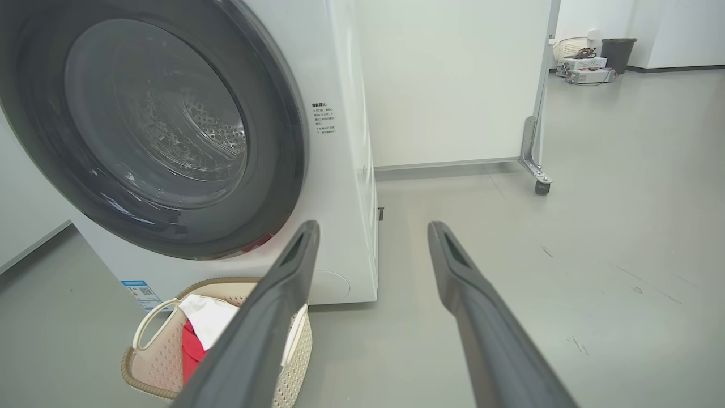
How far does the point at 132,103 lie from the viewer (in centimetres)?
42.6

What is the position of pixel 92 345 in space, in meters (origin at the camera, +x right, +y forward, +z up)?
(-0.625, 0.620, -0.336)

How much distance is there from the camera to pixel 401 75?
2.918ft

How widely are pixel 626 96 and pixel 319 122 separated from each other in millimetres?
2316

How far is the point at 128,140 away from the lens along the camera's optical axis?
1.521 feet

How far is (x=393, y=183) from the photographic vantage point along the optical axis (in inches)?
43.74

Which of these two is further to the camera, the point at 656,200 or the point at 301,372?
the point at 656,200

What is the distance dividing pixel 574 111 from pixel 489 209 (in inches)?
48.12

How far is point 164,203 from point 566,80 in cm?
295.8

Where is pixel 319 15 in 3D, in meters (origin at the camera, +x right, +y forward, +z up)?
(-0.048, 0.319, 0.217)

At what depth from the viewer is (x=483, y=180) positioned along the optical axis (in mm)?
1048

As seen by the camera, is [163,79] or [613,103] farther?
[613,103]

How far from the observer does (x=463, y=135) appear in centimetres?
98.7

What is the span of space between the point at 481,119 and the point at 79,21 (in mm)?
987

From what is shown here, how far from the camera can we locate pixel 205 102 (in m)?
0.414

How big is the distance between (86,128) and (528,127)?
1.142 meters

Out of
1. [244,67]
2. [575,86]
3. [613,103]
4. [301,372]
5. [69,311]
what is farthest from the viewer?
[575,86]

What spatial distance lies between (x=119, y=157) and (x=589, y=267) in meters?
0.990

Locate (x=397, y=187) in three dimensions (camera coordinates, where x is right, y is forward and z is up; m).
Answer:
(0.144, 1.082, 0.056)

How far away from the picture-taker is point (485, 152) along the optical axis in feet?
3.334

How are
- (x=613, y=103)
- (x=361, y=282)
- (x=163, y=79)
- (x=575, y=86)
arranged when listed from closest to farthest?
1. (x=163, y=79)
2. (x=361, y=282)
3. (x=613, y=103)
4. (x=575, y=86)

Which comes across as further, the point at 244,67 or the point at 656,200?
the point at 656,200

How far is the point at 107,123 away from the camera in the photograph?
0.439 metres
